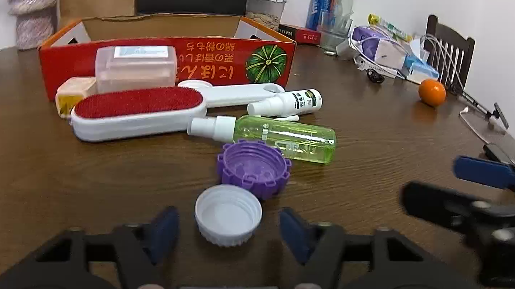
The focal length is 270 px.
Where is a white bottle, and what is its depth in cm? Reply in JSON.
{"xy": [286, 103], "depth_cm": 28.5}
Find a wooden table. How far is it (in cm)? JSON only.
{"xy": [34, 173], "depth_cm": 18.1}
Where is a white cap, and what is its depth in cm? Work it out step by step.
Pixel: (228, 220)
Opposite edges: (194, 213), (261, 218)
Span in the image = √((261 - 194)² + (218 - 213)²) = 67 px
True span ≈ 3.9 cm
Depth = focal length · true span / span in the image = 270 · 3.9 / 67 = 15.7 cm
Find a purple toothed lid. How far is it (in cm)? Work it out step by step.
Pixel: (253, 172)
Opposite edges: (220, 153), (287, 181)
Span in the image = √((287 - 220)² + (181 - 153)²) = 73 px
True span ≈ 5.2 cm
Depth = focal length · true span / span in the image = 270 · 5.2 / 73 = 19.2 cm
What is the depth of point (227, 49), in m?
0.312
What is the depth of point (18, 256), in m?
0.120
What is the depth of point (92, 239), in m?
0.086
